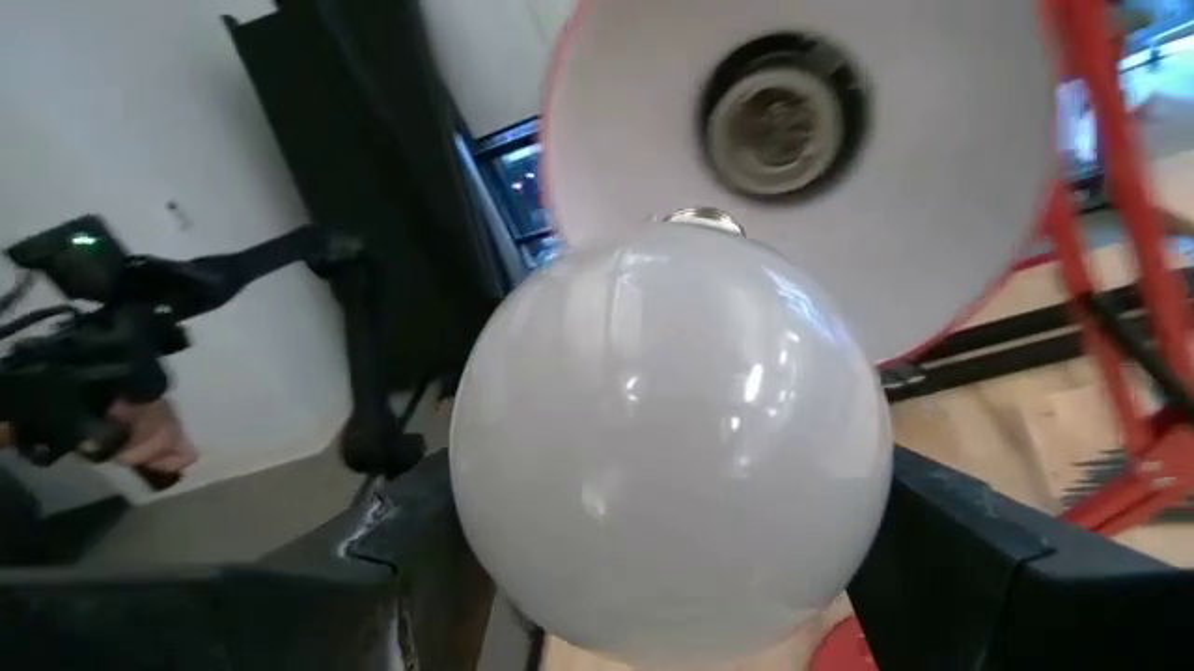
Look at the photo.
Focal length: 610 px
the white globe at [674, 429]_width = 5.5 cm
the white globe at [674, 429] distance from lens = 6.9 cm
